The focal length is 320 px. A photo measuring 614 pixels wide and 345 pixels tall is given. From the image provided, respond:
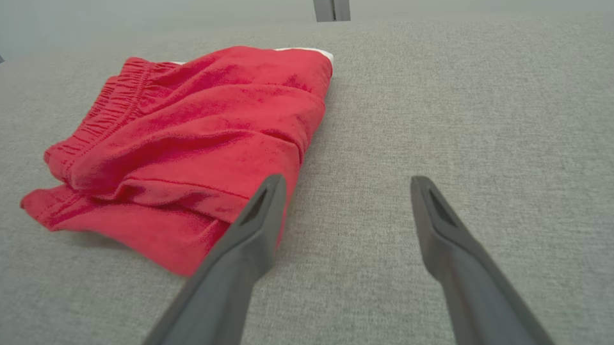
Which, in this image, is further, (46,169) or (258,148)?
(46,169)

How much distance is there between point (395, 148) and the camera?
195 millimetres

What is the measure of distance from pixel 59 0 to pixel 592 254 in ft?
3.510

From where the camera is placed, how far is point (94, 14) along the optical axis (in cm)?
78.4

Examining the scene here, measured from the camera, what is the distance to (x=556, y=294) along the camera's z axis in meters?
0.126

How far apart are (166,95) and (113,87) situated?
0.036 metres

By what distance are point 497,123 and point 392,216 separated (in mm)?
101

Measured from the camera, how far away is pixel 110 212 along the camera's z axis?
6.83 inches

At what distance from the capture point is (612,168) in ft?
0.517

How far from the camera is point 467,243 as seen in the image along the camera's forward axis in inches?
2.93

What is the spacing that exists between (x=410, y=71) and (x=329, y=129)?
0.095 meters

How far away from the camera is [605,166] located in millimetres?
159

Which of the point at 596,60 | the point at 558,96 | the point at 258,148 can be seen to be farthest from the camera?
the point at 596,60

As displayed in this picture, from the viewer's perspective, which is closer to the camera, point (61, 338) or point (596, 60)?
point (61, 338)

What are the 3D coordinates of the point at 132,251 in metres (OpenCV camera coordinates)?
(-0.095, 0.043, 0.184)

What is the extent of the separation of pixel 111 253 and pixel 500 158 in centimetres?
22.8

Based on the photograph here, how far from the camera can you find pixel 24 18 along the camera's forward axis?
82.9cm

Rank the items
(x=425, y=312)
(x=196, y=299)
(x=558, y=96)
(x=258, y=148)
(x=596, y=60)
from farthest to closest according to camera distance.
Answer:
(x=596, y=60), (x=558, y=96), (x=258, y=148), (x=425, y=312), (x=196, y=299)

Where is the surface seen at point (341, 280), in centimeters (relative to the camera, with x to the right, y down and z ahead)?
(1.6, 5.0, 14.9)

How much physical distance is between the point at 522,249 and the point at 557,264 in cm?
1.5

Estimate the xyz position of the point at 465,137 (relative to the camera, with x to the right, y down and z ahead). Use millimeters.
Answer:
(100, -22, 191)

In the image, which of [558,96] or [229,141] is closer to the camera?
[229,141]

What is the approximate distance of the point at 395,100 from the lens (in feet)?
0.747
